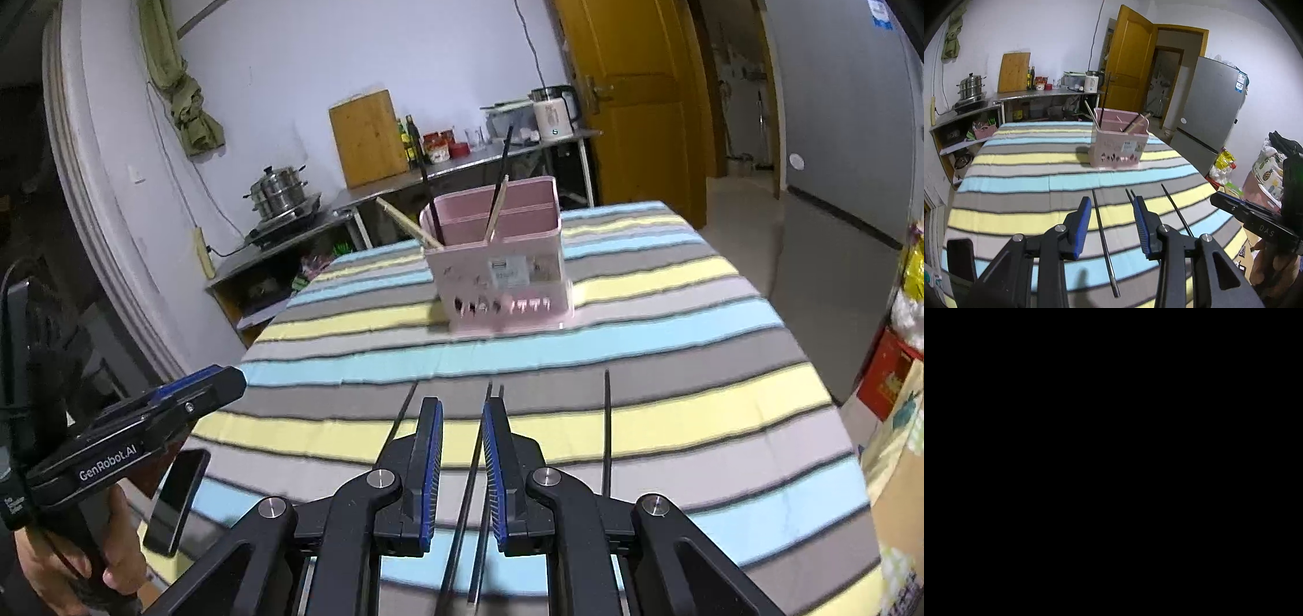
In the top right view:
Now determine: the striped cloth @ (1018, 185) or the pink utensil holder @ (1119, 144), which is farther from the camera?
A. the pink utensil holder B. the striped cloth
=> A. the pink utensil holder
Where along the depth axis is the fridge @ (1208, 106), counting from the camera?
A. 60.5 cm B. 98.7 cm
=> B. 98.7 cm
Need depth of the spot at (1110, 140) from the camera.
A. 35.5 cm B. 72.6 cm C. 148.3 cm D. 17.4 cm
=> A. 35.5 cm
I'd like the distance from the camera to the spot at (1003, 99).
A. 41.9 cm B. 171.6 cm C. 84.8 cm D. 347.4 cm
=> C. 84.8 cm
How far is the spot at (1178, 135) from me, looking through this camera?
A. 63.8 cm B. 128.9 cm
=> B. 128.9 cm
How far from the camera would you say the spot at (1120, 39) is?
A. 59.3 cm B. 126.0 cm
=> B. 126.0 cm
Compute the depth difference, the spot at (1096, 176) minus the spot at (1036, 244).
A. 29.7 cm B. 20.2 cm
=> A. 29.7 cm
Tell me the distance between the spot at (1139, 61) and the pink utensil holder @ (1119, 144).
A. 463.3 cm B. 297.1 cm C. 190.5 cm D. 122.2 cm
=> C. 190.5 cm
